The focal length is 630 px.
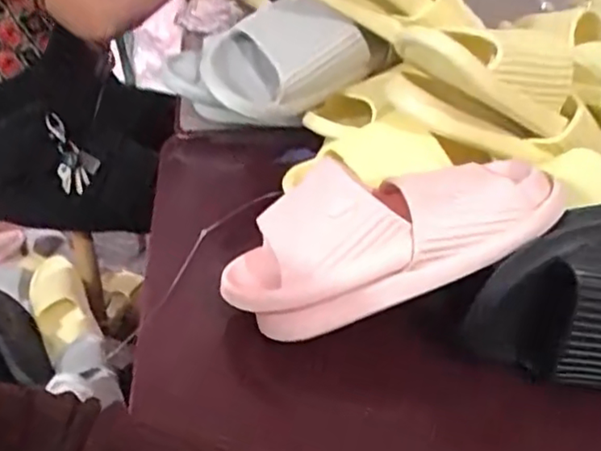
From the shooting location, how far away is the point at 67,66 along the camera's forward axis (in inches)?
40.71

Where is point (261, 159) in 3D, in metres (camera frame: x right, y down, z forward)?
(-0.043, -0.074, 0.705)

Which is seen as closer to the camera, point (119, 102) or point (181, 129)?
point (181, 129)

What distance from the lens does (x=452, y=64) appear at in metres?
0.480

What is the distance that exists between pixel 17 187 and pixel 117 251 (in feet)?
1.965

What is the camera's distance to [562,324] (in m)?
0.405

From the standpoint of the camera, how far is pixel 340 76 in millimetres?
622

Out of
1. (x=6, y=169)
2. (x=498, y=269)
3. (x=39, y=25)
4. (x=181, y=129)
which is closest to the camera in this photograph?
(x=498, y=269)

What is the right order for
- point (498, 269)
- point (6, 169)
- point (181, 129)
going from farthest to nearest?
point (6, 169) → point (181, 129) → point (498, 269)

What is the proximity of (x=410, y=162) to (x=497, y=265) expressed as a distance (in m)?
0.162

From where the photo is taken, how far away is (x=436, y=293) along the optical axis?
41.8cm

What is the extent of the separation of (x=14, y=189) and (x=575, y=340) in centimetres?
99.4

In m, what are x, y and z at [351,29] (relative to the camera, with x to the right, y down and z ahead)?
(0.048, -0.185, 0.600)

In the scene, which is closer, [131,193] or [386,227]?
[386,227]

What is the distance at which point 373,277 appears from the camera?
16.44 inches

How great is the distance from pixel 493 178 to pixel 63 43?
0.811m

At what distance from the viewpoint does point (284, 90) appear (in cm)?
59.1

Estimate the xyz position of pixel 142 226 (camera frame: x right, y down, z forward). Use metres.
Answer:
(-0.281, 0.001, 1.125)

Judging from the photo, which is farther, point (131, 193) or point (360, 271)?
point (131, 193)

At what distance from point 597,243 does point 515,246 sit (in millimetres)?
49

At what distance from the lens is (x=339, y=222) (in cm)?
41.3

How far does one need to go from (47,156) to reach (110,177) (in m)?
0.110

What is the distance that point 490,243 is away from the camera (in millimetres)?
419
